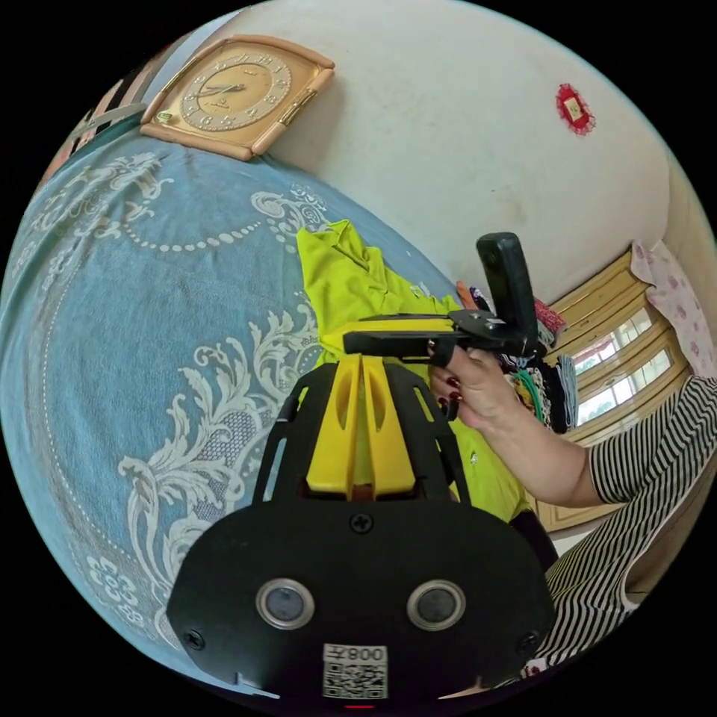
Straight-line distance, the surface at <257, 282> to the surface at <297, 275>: 72 millimetres.
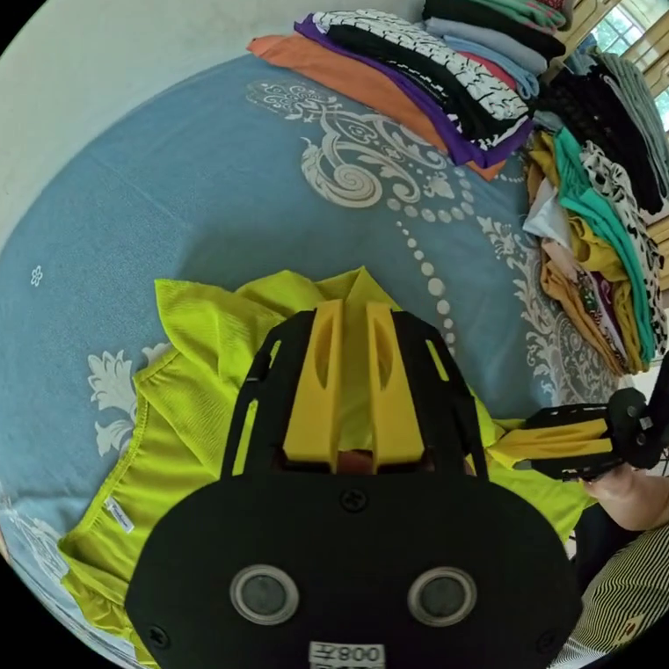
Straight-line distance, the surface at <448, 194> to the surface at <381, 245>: 157 millimetres.
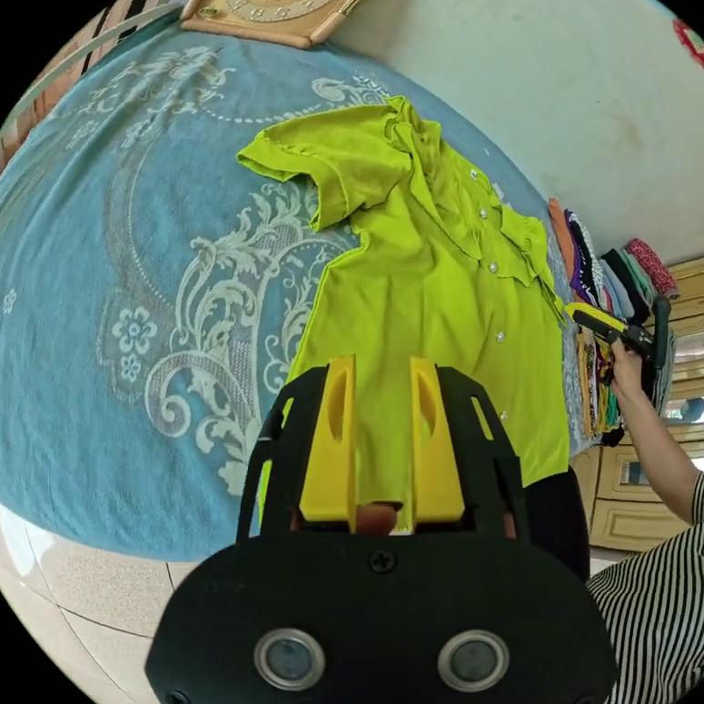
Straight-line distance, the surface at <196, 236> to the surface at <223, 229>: 31 millimetres.
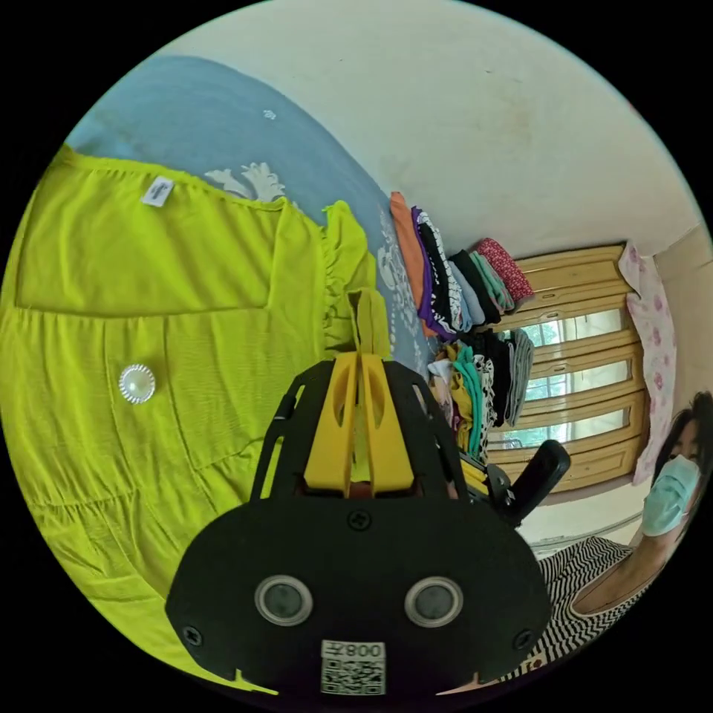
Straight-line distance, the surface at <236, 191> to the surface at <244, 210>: 32 millimetres.
